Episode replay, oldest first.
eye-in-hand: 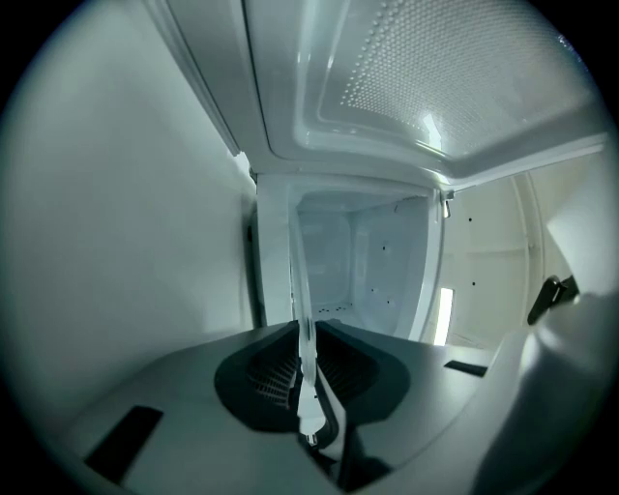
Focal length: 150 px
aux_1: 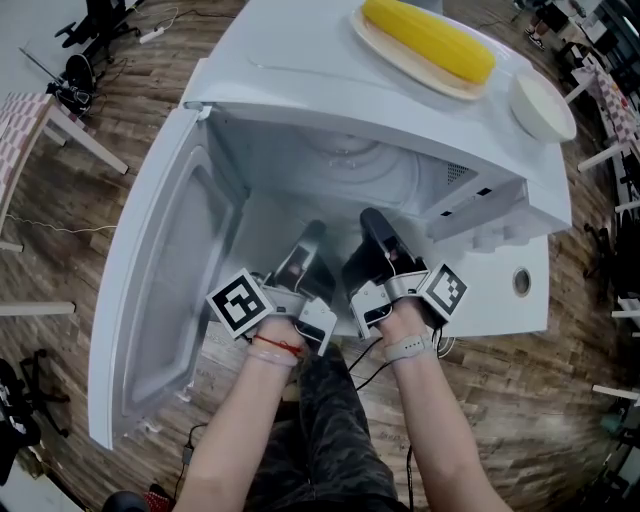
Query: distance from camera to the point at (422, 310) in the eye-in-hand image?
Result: 17.3 centimetres
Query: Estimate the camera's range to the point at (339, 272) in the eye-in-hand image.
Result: 42.3 centimetres
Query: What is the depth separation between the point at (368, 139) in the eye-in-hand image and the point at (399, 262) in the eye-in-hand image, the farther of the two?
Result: 14.8 centimetres
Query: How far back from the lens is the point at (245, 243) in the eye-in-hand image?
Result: 14.9 centimetres
